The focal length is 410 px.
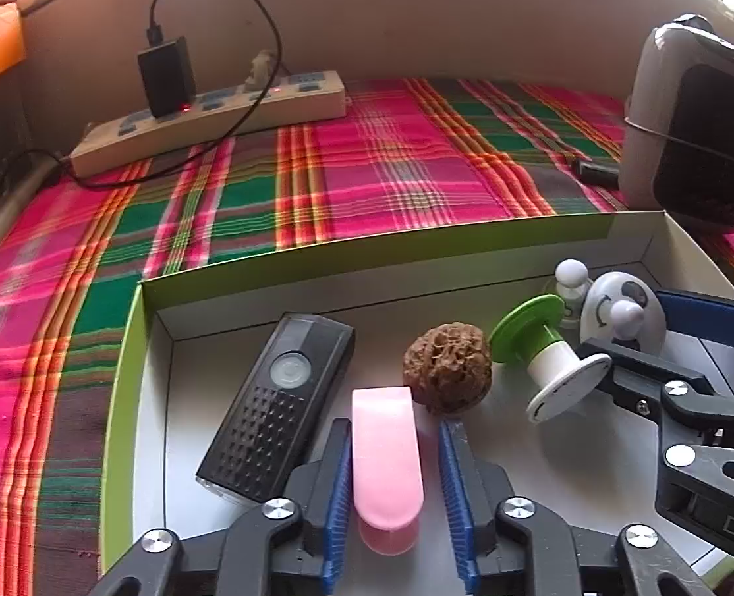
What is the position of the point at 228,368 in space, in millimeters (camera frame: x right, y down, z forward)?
(-52, 26, 146)

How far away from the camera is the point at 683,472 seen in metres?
0.060

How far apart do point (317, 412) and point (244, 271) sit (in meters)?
0.060

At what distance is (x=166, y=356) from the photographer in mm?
144

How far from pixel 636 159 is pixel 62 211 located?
410 millimetres

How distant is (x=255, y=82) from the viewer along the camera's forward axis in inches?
12.36

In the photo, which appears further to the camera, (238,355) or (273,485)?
(238,355)

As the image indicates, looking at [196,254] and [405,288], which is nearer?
[405,288]

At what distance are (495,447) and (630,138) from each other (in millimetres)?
199

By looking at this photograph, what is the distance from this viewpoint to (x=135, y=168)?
0.285 metres

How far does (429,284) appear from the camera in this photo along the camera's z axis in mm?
163

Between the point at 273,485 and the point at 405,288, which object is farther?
the point at 405,288

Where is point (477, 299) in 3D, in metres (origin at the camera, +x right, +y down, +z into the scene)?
(0.046, 0.001, 0.165)

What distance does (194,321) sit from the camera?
0.493 ft

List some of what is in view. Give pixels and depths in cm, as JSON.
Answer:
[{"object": "green-and-white spool", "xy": [541, 350], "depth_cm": 12.0}, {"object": "small white knob", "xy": [571, 277], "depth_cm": 14.3}, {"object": "plaid cloth", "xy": [384, 175], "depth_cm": 24.0}, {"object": "power strip", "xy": [213, 122], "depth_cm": 29.2}, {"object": "walnut", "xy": [448, 366], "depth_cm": 11.5}]

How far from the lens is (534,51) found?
15.35 inches

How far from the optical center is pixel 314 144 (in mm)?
277

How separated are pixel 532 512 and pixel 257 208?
0.663ft
